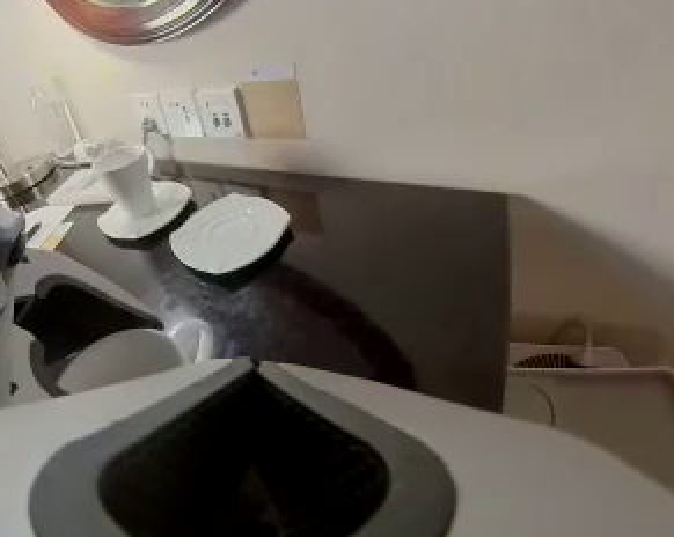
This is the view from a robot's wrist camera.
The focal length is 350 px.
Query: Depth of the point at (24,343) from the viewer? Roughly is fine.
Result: I'd estimate 12 cm.
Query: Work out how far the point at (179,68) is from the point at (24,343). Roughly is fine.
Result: I get 53 cm.
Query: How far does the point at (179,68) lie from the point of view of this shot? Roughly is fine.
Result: Roughly 47 cm from the viewpoint.
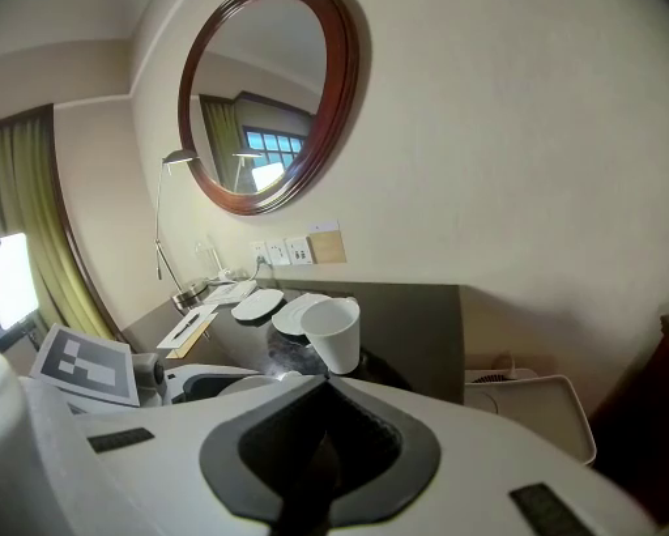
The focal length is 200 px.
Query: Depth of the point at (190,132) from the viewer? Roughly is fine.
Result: I'd estimate 61 cm.
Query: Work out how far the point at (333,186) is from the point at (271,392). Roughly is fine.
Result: I get 46 cm.
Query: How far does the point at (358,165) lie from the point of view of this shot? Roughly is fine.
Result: Roughly 42 cm from the viewpoint.
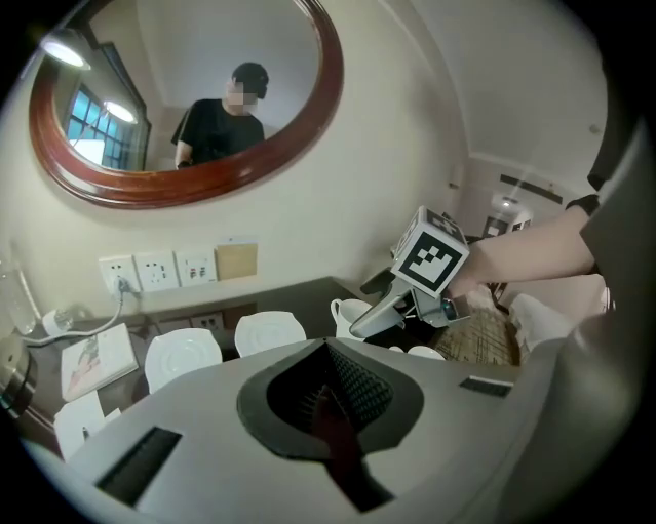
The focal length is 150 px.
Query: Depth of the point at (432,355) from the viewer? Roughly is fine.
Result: I'd estimate 22 cm.
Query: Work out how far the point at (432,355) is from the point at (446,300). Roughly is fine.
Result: I get 12 cm.
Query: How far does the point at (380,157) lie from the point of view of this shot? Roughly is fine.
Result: Roughly 55 cm from the viewpoint.
